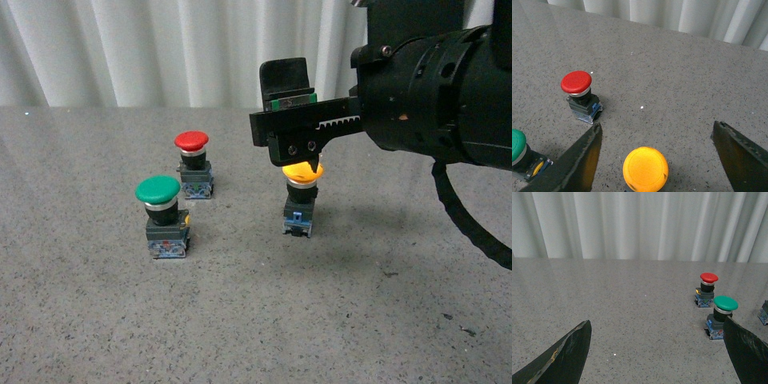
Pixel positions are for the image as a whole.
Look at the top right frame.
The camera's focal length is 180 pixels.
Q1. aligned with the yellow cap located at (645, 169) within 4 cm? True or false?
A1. False.

